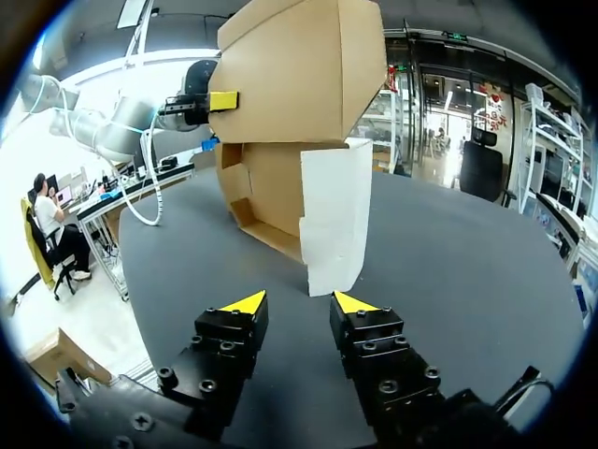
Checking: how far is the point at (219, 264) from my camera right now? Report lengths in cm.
Close to 23.0 centimetres.

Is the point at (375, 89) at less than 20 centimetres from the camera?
yes

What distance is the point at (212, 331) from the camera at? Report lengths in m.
Approximately 0.070 metres.

